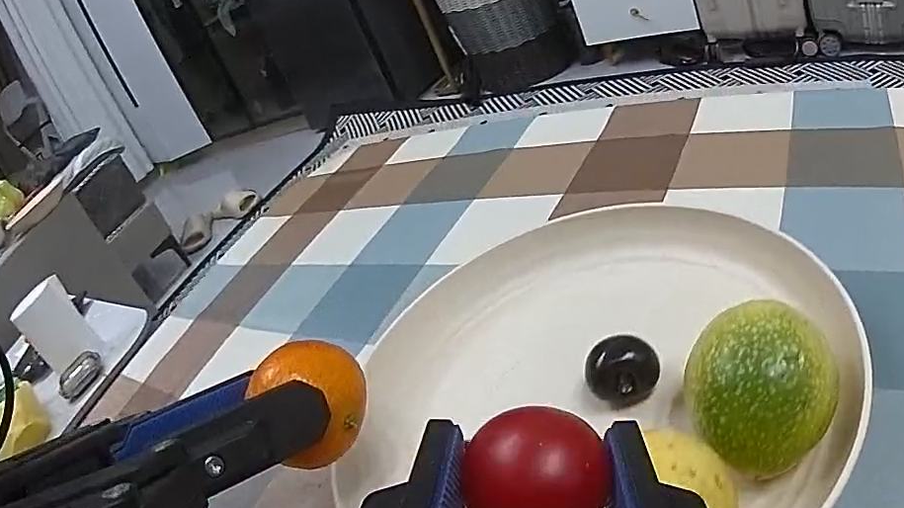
Keeping the yellow fruit at (680, 460) visible while masking the red tomato at (537, 473), from which side of the image should a card slide in: left or right?
Options: right | left
Answer:
left
Suppose I mirror this picture across its vertical axis. Would the yellow fruit at (680, 460) then appear on the right or left?
Options: right | left
Answer:
left
If the image were mirrored left to right before planning, on which side, left or right, would the small dark fruit at (619, 367) appear?
Options: left | right
Answer:
left
